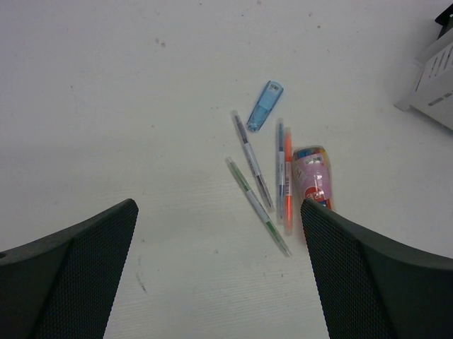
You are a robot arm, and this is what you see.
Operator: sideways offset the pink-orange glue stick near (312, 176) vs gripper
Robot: right by 11.3 cm
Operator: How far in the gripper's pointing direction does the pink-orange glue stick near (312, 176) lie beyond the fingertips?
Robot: 14.8 cm
